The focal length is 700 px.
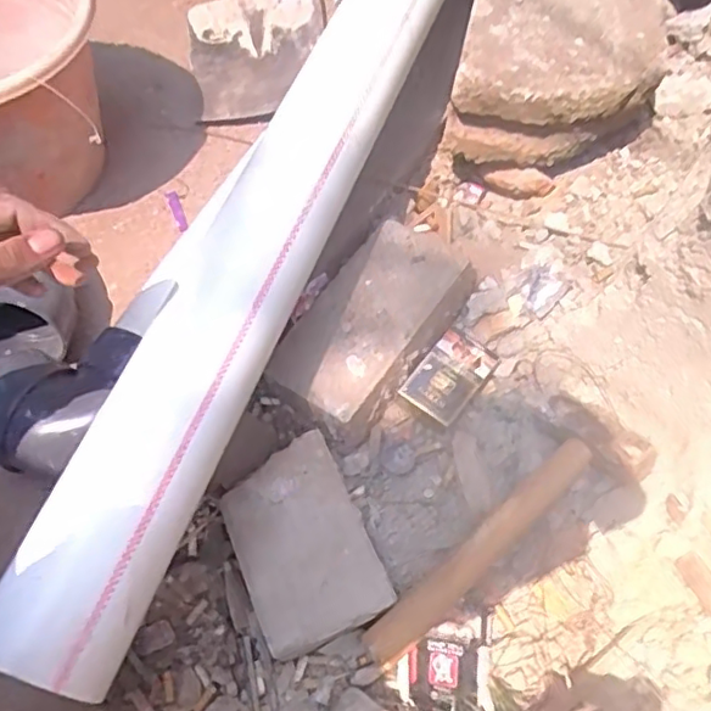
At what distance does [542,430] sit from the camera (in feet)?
2.08

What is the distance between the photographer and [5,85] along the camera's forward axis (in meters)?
0.55

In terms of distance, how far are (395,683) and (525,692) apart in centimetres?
10.3

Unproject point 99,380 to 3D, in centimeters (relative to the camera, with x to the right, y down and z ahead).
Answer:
(-20.0, 2.0, 54.3)

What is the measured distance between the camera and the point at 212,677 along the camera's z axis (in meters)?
0.55

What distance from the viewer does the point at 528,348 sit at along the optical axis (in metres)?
0.67

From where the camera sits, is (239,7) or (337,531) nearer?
(337,531)

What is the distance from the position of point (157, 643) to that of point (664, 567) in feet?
1.37

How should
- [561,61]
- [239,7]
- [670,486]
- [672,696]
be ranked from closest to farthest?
[672,696] < [670,486] < [561,61] < [239,7]

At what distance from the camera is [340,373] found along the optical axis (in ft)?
2.02

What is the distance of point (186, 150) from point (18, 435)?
388 millimetres

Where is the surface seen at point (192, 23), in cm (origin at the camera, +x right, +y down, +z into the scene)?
(-19.8, -40.4, 85.2)

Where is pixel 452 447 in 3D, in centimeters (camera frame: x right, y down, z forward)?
(8.7, 8.2, 62.2)

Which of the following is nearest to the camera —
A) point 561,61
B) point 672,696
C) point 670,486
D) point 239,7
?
point 672,696

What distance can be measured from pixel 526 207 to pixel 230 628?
1.669ft

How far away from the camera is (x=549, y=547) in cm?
59.0

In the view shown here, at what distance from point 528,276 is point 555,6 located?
10.71 inches

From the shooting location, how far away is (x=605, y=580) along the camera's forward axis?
569 millimetres

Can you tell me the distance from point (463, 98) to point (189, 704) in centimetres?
57.9

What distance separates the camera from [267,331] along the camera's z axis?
51.7 centimetres

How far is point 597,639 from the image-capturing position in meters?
0.56
